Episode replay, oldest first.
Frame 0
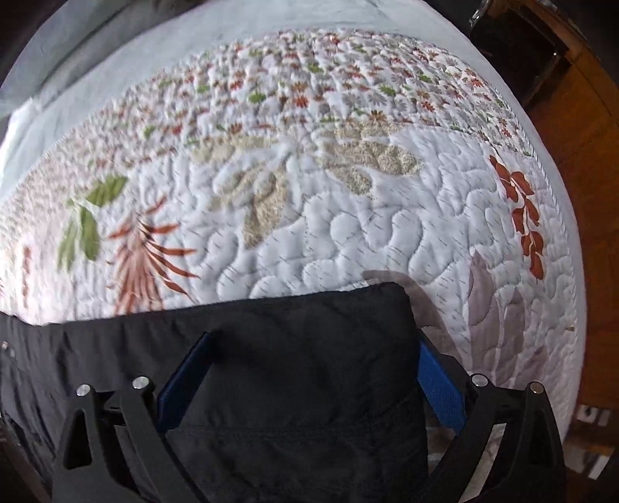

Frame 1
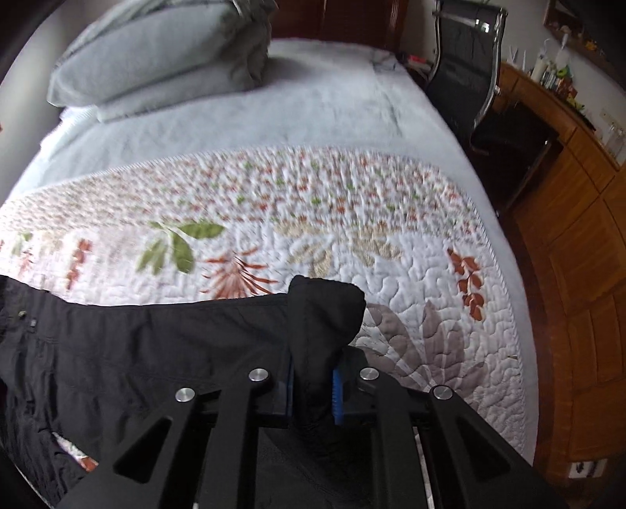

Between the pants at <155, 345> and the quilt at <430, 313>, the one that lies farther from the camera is the quilt.
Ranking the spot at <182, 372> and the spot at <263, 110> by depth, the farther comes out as the spot at <263, 110>.
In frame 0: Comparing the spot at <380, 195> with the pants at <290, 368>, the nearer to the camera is the pants at <290, 368>.
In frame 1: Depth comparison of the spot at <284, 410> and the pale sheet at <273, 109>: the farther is the pale sheet at <273, 109>.
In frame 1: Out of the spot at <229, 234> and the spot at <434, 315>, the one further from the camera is the spot at <229, 234>.
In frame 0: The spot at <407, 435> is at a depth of 0.106 m.
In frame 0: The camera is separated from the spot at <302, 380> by 0.117 m.
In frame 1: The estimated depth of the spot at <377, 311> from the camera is 0.233 m.
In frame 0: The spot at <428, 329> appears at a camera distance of 0.127 m.
